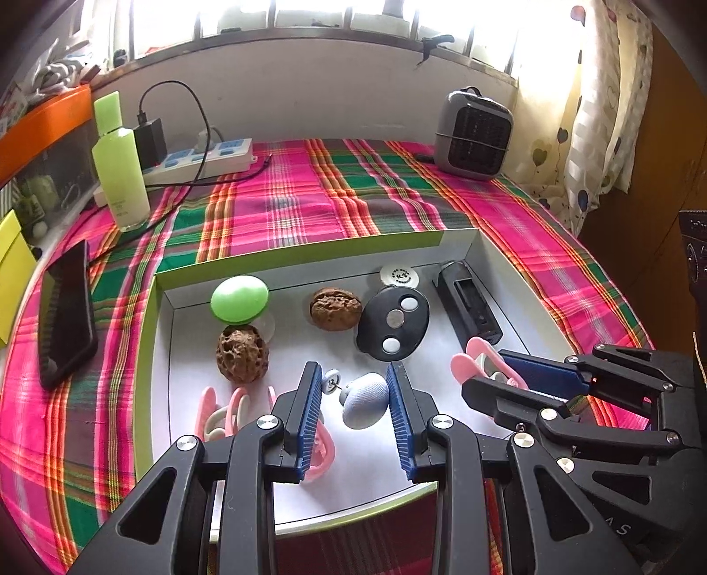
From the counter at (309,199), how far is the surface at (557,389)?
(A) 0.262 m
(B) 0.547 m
A
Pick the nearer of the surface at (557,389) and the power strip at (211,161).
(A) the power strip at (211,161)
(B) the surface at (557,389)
B
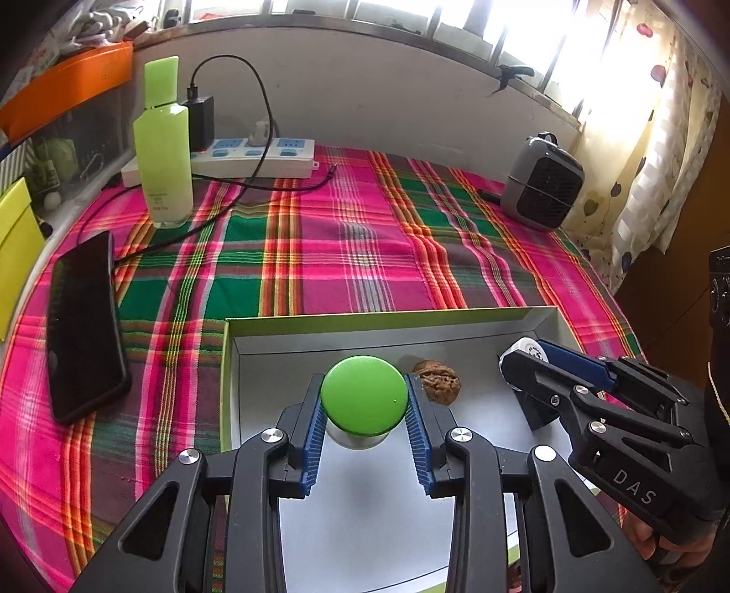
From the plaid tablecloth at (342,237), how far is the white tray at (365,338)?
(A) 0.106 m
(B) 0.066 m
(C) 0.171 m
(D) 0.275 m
A
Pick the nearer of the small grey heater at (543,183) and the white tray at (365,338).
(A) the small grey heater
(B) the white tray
B
